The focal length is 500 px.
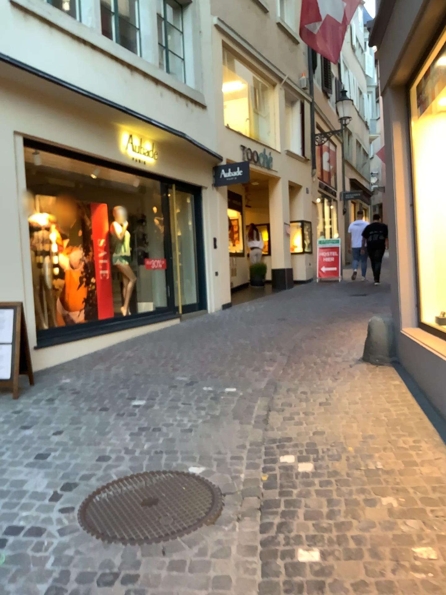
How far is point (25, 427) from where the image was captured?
141 inches

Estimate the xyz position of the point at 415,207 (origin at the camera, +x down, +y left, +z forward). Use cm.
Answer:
(-77, -177, 456)

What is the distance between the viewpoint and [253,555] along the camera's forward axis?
2.12 meters

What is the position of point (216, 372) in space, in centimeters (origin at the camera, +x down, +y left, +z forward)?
(81, 6, 500)

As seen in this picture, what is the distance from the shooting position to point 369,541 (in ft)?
7.02

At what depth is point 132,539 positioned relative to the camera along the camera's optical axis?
88.7 inches

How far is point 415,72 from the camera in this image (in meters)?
3.96

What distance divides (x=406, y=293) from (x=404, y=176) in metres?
1.09

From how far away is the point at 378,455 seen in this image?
293 centimetres

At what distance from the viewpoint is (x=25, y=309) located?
4566mm

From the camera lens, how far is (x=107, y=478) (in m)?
2.83

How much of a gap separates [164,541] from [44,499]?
78 cm

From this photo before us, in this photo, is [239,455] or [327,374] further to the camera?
[327,374]

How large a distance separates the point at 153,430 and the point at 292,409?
42.6 inches

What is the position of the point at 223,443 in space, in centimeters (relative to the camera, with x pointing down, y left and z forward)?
(100, -1, 327)

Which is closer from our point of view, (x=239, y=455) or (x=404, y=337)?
(x=239, y=455)

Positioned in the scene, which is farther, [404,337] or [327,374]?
[327,374]

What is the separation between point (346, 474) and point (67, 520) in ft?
4.81

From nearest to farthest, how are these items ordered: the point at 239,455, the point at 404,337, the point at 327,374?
the point at 239,455, the point at 404,337, the point at 327,374

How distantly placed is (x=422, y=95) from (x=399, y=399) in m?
2.45

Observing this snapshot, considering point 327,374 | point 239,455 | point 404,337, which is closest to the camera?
point 239,455

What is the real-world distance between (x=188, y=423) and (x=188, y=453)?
506mm

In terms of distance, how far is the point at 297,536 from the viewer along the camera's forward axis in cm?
222
